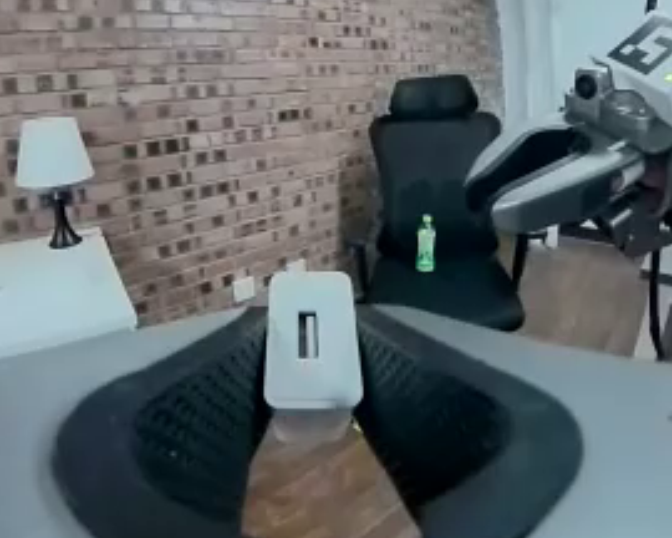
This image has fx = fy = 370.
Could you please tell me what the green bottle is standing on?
The seat of a black office chair
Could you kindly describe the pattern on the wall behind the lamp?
Brick, with scattered darker bricks
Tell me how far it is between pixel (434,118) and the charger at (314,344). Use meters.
Approximately 1.417 metres
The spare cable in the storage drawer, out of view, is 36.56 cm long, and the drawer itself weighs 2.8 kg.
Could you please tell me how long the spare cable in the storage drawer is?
The spare cable is 36.56 cm long.
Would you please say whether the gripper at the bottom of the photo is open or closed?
Closed around a white object
